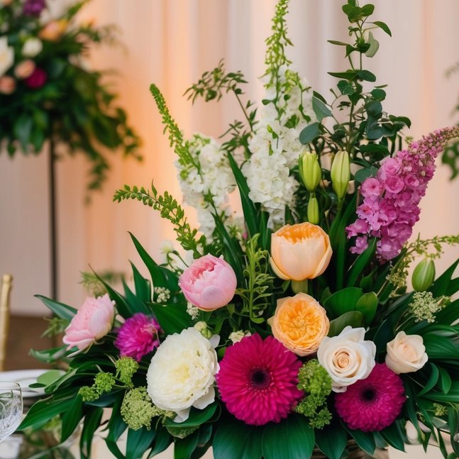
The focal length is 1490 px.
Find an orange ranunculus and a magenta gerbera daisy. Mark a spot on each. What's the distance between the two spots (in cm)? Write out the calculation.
Orange ranunculus: at (300, 252), depth: about 166.0 cm
Magenta gerbera daisy: at (259, 380), depth: about 164.2 cm
Difference in the image plane: about 14.9 cm
Depth difference = 166.0 - 164.2 = 1.8 cm
Total distance = sqrt(difference in the image plane^2 + depth difference^2) = sqrt(14.9^2 + 1.8^2) = 15.0 cm
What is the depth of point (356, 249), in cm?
173.3
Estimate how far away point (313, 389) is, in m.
1.632
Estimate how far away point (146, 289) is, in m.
1.842
